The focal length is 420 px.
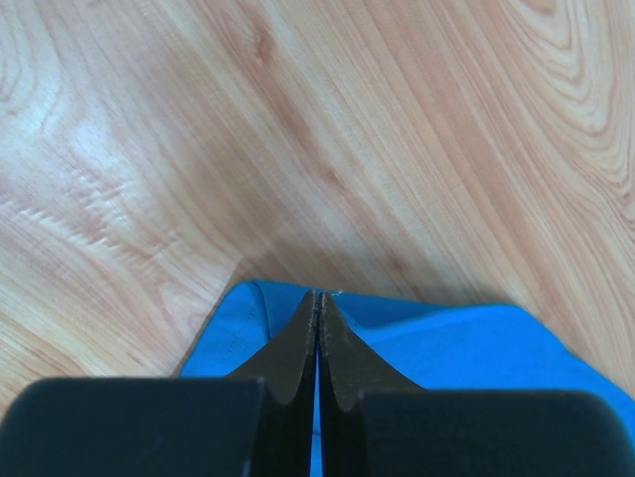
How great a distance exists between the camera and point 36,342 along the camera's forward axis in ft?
0.54

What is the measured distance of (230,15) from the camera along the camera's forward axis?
0.499 feet

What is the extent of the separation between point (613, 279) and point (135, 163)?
26.5 cm

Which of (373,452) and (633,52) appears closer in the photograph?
(373,452)

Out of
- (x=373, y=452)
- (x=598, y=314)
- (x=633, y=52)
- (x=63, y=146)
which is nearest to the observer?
(x=373, y=452)

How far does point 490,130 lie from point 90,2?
0.547 feet

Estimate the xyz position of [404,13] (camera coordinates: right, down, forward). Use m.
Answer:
(0.035, -0.090, 0.170)

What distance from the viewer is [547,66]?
0.19 meters

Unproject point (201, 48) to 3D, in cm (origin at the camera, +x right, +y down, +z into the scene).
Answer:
(-4.2, -6.8, 15.2)

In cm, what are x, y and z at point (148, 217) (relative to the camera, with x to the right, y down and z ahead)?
(-6.5, -0.8, 16.4)

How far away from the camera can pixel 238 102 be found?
0.529 feet

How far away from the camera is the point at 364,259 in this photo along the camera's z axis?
7.71 inches

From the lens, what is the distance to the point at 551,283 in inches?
9.21

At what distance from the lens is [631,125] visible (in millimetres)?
218

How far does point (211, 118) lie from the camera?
16.0 centimetres

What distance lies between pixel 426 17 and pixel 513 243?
118mm

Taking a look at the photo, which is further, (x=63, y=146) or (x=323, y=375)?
(x=63, y=146)

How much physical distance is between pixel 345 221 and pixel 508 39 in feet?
0.35

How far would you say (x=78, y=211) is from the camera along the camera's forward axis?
156 millimetres

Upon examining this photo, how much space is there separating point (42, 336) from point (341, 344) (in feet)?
0.44

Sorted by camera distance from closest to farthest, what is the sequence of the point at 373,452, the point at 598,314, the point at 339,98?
the point at 373,452 < the point at 339,98 < the point at 598,314

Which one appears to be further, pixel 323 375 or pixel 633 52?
pixel 633 52
